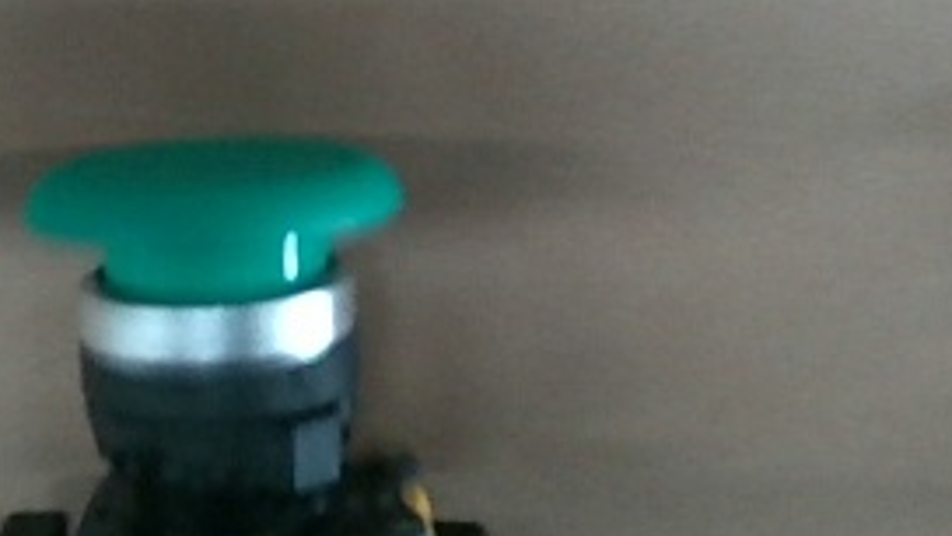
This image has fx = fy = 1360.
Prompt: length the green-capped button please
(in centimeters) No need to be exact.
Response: 4 cm

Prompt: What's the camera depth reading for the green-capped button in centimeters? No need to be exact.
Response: 14 cm

